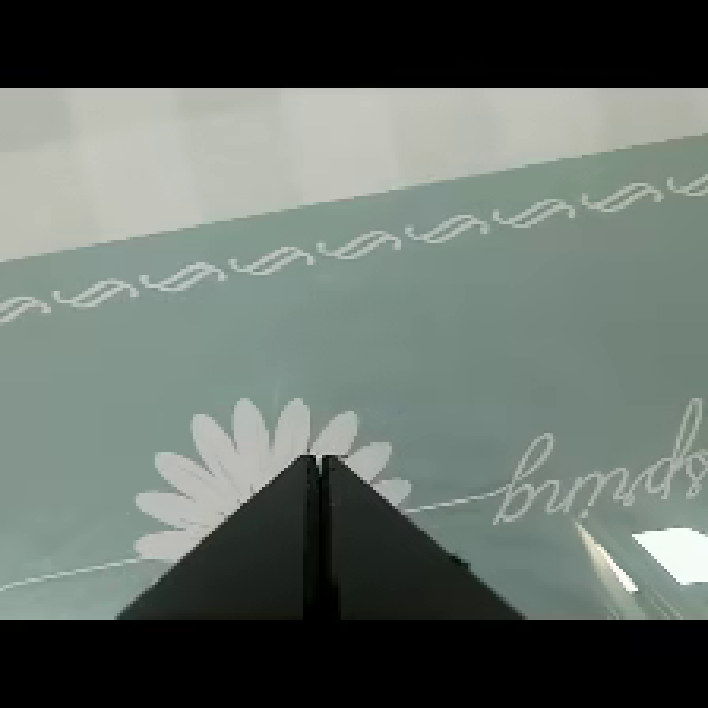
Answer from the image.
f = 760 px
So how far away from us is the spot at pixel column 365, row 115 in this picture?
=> about 0.291 m
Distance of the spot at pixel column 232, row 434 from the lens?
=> about 0.317 m
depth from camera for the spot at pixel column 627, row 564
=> about 0.342 m
